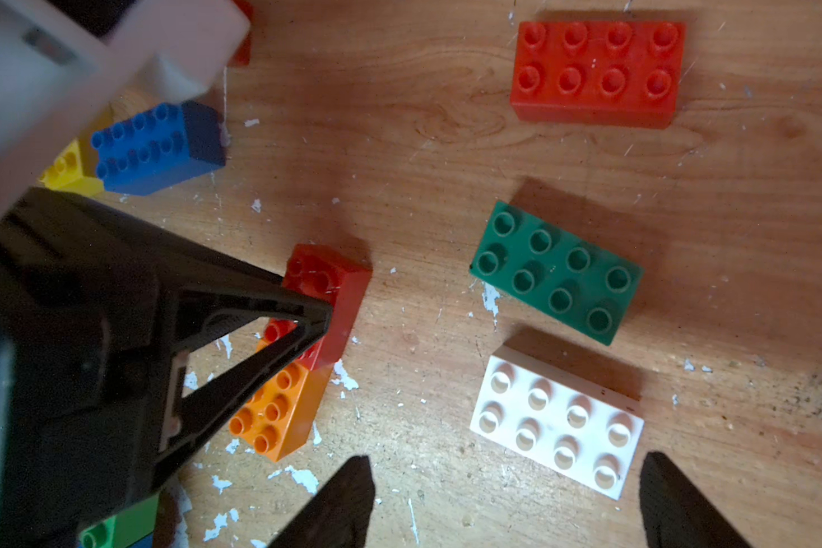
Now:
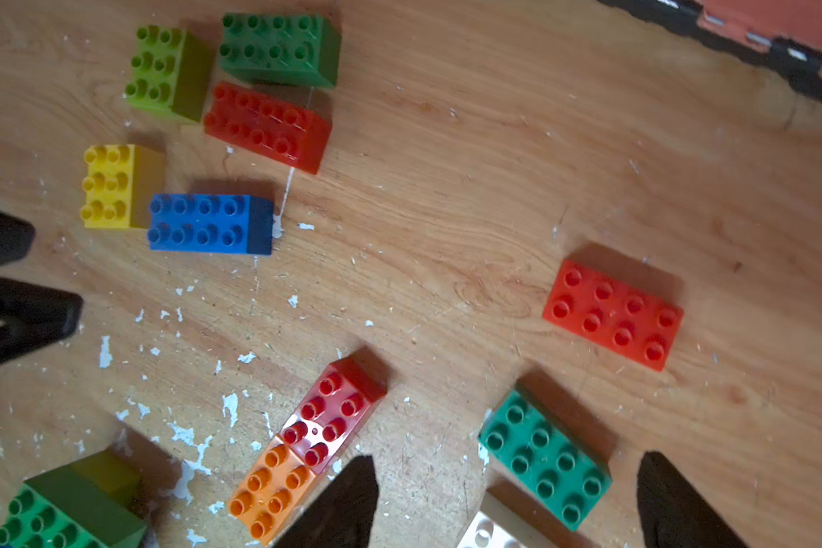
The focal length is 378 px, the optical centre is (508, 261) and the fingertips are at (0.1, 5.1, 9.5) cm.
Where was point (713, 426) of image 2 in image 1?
[766, 178]
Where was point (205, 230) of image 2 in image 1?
[145, 147]
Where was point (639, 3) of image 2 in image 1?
out of view
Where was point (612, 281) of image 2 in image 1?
[585, 21]
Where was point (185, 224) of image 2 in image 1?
[128, 150]
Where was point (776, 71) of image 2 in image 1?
out of view
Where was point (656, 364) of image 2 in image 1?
[664, 99]
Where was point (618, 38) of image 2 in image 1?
out of view
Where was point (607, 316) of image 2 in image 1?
[588, 68]
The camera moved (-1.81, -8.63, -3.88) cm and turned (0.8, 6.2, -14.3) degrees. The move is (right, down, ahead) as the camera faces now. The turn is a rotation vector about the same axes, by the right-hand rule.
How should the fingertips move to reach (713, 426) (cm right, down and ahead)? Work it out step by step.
Same point in image 1: (766, 178)
Lens distortion: small, but non-square pixels can throw off triangulation
Depth ≈ 19.9 cm
Right of the camera ≈ 10.8 cm
Down from the camera ≈ 8.1 cm
From the fingertips = (right, down, depth) − fingertips = (10.8, 8.1, 19.9) − (0.1, 5.1, 9.5) = (10.7, 3.0, 10.4) cm
Would closing now pinch that exact spot? no
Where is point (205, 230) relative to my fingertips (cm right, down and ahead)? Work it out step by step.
Same point in image 1: (145, 147)
Lens distortion: small
With the camera's turn undone = (145, 147) rotated by (-0.8, -6.2, 14.3) degrees = (106, 39)
Disparity in y = 39 − 230 = -191 px
Pixels from centre = 39 − 261 = -222 px
Depth = (focal length × move down − pixels from centre × move ahead) ÷ disparity = (378 × (-8.63) − (-222) × (-3.88)) ÷ (-191) = (-3262.14 − 861.36) ÷ (-191) = -4123.5 ÷ (-191) = 21.6 cm
Right of the camera ≈ -17.4 cm
Down from the camera ≈ -1.6 cm
From the fingertips = (right, down, depth) − fingertips = (-17.4, -1.6, 21.6) − (0.1, 5.1, 9.5) = (-17.5, -6.7, 12.1) cm
Would closing now pinch that exact spot? no
